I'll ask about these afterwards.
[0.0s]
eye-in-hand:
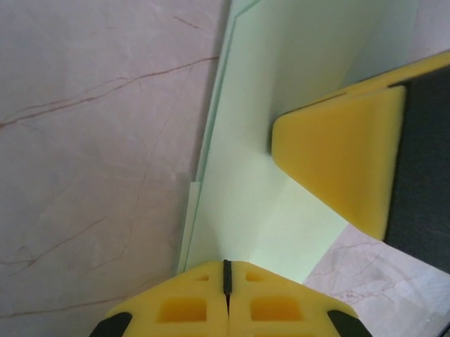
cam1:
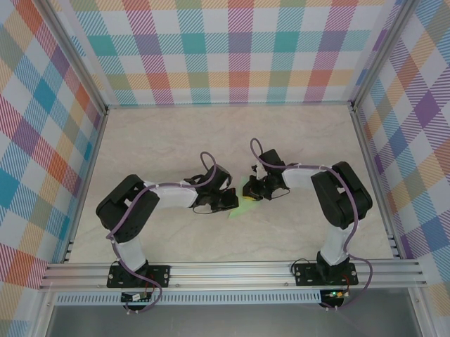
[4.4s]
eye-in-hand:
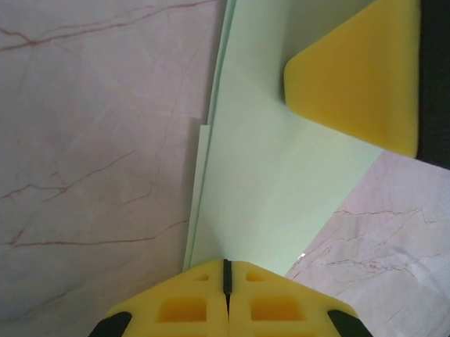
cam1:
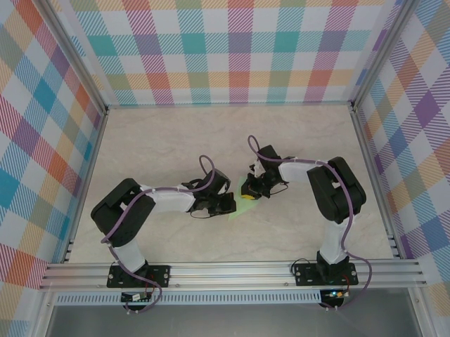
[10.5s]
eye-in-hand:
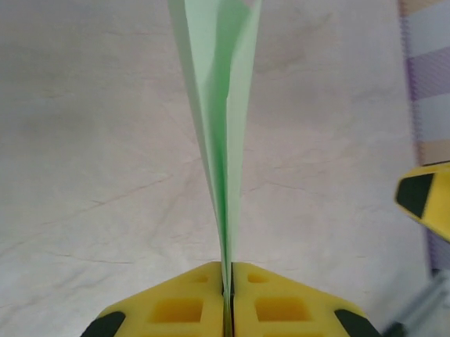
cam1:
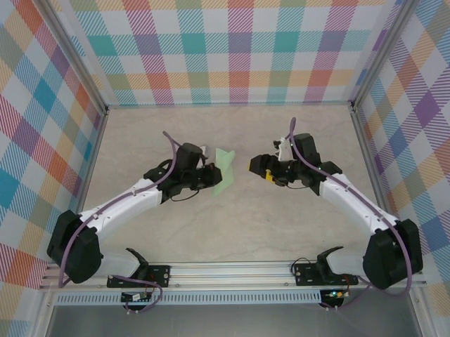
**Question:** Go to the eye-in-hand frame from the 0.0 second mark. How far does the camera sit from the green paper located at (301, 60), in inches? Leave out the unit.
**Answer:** 3.8

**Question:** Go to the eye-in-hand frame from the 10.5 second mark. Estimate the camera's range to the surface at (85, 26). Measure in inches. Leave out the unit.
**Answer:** 8.6

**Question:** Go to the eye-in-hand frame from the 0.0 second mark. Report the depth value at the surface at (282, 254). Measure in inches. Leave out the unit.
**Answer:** 4.6

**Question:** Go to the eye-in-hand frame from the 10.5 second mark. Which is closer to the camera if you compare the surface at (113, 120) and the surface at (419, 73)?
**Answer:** surface at (113, 120)

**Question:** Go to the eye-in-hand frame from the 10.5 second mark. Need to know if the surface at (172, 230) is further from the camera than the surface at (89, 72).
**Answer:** Yes.

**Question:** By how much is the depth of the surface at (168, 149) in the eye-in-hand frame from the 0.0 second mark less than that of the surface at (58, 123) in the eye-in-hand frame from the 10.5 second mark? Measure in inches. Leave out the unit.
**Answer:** 5.0

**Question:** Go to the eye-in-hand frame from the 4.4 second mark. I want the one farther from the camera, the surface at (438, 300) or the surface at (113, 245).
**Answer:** surface at (438, 300)

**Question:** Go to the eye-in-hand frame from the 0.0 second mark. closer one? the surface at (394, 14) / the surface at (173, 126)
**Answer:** surface at (173, 126)

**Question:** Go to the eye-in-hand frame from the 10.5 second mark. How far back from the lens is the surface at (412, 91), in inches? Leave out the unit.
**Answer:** 23.3

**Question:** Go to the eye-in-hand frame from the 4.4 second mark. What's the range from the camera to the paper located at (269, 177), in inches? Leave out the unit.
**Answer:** 3.9

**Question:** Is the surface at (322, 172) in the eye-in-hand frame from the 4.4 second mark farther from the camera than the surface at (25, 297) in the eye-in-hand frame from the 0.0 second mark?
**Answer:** Yes.

